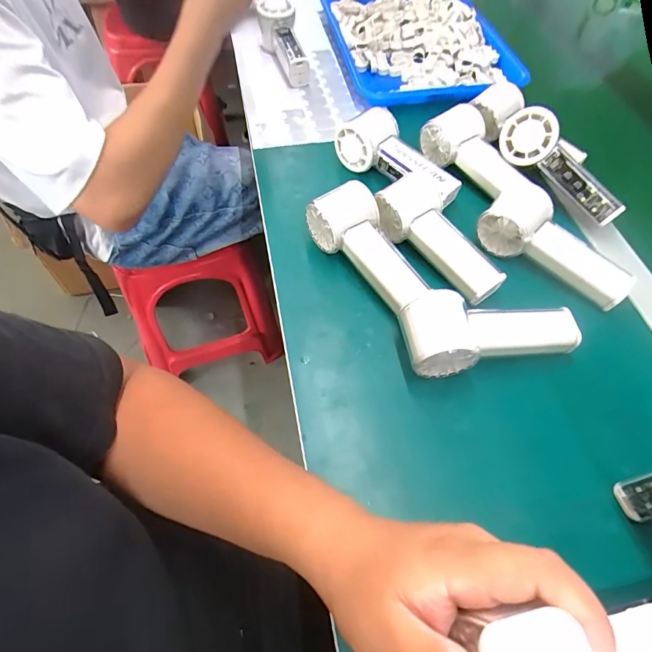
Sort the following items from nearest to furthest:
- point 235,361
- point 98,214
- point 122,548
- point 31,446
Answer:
1. point 31,446
2. point 122,548
3. point 98,214
4. point 235,361

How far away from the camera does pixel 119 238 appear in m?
0.679

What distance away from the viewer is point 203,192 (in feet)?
2.279

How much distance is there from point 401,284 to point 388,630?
328mm

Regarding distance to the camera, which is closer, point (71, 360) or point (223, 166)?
point (71, 360)

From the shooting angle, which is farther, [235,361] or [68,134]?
[235,361]

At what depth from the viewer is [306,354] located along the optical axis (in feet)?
1.271

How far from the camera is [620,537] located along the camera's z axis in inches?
12.07

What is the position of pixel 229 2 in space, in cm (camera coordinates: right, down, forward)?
(-11.0, -36.9, 48.2)

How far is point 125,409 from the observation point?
298 millimetres

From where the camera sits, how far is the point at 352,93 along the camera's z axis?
61.4cm

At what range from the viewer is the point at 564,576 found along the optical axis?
0.161m

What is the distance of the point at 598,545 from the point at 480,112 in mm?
460

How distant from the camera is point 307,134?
1.852ft

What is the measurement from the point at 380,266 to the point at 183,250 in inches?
17.69

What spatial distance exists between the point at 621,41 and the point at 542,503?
3.838 ft

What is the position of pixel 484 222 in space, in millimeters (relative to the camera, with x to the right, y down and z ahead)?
(163, -107, 434)

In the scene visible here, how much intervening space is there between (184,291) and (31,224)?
0.575 metres

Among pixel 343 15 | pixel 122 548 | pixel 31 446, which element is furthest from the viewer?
pixel 343 15

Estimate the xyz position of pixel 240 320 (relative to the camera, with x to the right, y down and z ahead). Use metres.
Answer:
(-0.266, -0.017, 1.315)

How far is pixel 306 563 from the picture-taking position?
0.220 meters

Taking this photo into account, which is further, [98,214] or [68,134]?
[98,214]

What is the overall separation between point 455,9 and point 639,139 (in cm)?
47.5
